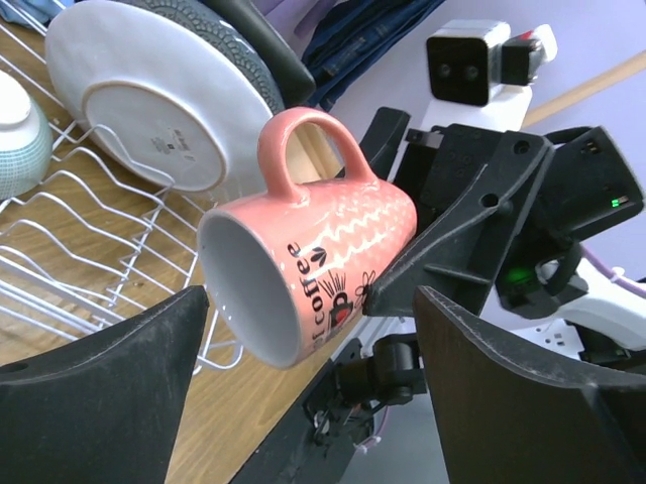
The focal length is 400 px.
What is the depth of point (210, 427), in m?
0.406
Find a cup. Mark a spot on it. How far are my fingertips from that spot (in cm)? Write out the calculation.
Where the fingertips would meet: pixel (308, 296), depth ≈ 14.9 cm
Cup: pixel (293, 254), depth ≈ 13.3 cm
Ahead = object depth − fingertip depth = 13.3 − 14.9 = -1.6 cm
Right of the fingertips ≈ -0.4 cm
Down from the fingertips ≈ -1.6 cm
Distance = √(ahead² + right² + down²) = √((-1.6)² + (-0.4)² + (-1.6)²) = 2.3 cm
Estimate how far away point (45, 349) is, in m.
0.313
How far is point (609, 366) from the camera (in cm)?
44.8
